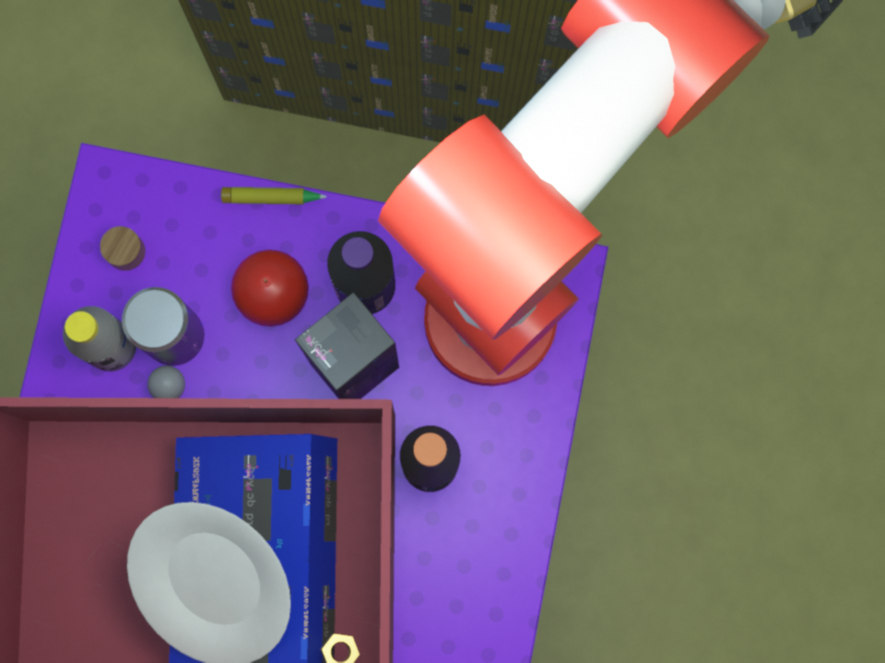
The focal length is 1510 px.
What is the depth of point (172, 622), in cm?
150.6
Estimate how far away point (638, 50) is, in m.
1.103
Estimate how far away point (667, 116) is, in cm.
113.6
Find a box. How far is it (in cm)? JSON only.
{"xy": [349, 349], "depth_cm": 142.9}
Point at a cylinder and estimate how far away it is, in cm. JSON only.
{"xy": [123, 248], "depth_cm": 160.9}
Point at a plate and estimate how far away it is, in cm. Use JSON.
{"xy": [208, 584], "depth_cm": 148.6}
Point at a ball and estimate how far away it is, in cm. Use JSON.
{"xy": [166, 382], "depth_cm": 158.0}
